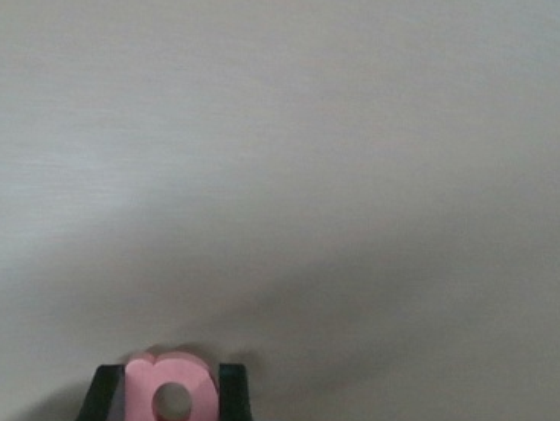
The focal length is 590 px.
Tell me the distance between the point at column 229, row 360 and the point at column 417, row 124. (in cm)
Best guess: 9.2 centimetres.

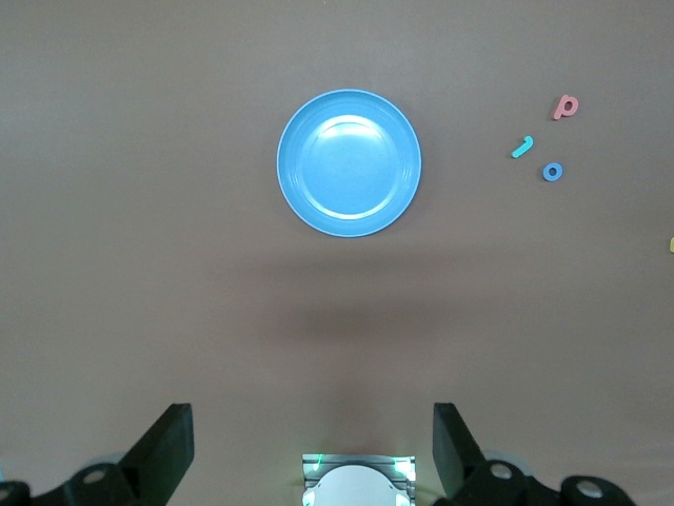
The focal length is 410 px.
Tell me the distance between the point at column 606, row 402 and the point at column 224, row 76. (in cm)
Best guess: 75.8 centimetres.

